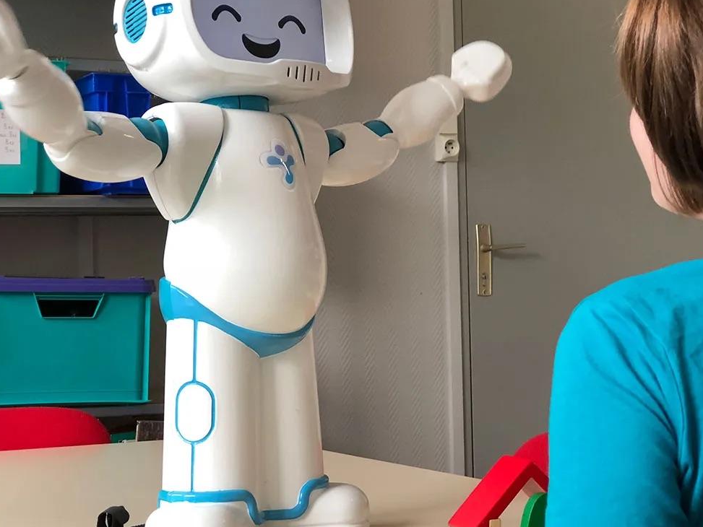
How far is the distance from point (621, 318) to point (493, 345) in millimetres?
2239

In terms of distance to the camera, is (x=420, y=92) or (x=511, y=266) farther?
(x=511, y=266)

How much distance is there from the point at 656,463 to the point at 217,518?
0.46m

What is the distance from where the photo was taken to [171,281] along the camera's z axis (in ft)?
2.94

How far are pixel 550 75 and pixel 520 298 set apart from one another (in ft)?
1.95

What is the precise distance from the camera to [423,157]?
106 inches

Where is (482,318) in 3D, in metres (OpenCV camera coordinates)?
(0.34, 0.14, 2.69)

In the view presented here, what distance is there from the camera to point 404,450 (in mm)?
2699

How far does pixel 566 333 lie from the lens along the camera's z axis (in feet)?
1.66

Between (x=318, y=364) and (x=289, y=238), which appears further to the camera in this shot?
(x=318, y=364)

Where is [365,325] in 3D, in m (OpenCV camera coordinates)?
(0.04, 0.16, 2.64)

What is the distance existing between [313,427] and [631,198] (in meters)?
2.06

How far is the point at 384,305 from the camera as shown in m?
2.66

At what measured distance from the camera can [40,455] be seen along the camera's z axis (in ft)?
4.77

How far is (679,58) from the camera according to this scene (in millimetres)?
511

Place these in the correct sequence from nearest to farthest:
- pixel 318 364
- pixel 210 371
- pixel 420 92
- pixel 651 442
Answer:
pixel 651 442 → pixel 210 371 → pixel 420 92 → pixel 318 364

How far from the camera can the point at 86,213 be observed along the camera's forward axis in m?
2.23

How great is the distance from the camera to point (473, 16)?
2680 millimetres

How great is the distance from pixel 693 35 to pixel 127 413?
70.9 inches

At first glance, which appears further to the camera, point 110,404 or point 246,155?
point 110,404

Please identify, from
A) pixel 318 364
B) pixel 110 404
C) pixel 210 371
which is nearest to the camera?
pixel 210 371

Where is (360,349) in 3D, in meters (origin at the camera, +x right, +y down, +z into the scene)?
(0.02, 0.22, 2.64)

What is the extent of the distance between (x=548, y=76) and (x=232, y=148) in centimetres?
197
